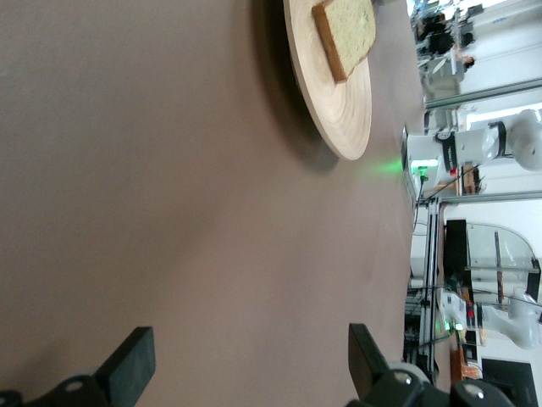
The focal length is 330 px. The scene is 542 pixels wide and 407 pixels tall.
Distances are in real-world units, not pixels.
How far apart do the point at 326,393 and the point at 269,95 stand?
1.313 feet

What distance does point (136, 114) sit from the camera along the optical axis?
0.226 meters

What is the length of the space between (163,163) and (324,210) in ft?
0.963

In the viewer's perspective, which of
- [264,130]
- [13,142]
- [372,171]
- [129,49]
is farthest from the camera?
[372,171]

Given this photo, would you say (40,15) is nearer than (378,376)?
No

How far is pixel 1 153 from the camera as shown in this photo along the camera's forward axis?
159 millimetres

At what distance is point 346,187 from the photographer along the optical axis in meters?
0.579

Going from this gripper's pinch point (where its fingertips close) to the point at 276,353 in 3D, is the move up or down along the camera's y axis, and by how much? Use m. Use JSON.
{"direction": "down", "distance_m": 0.094}

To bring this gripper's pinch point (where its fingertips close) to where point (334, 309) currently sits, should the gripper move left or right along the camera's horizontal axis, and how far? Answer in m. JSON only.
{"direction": "right", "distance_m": 0.103}

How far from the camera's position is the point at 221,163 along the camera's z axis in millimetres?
298

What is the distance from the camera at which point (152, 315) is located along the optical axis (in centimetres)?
22.4

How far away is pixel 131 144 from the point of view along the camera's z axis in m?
0.221

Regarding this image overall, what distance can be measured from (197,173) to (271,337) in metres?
0.191

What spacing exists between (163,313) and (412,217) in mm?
1069

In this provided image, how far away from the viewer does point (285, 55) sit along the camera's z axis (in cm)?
41.5

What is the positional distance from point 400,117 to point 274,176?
2.792 feet

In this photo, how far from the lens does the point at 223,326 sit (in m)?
0.285

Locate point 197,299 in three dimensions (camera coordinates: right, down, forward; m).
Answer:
(-0.060, 0.074, 0.261)

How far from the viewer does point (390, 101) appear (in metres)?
0.958

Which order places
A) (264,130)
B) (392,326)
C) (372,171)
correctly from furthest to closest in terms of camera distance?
(392,326)
(372,171)
(264,130)

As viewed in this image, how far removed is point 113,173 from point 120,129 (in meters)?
0.030

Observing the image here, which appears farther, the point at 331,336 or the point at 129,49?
the point at 331,336

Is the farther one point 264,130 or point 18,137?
point 264,130

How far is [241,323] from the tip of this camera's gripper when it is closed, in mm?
150

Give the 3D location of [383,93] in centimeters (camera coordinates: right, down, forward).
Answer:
(29.4, -30.5, 87.7)

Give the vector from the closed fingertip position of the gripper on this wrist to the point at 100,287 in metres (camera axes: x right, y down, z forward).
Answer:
(-0.093, -0.014, 0.031)

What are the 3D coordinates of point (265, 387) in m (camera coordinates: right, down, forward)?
(-0.008, 0.181, 0.329)
